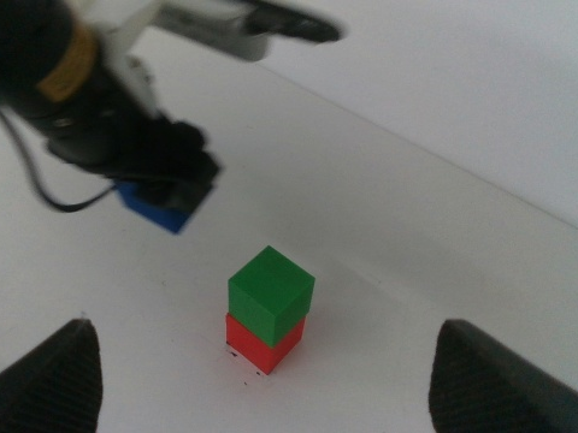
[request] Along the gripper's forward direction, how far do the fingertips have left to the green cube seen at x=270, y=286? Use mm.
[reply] Roughly 275 mm ahead of the tips.
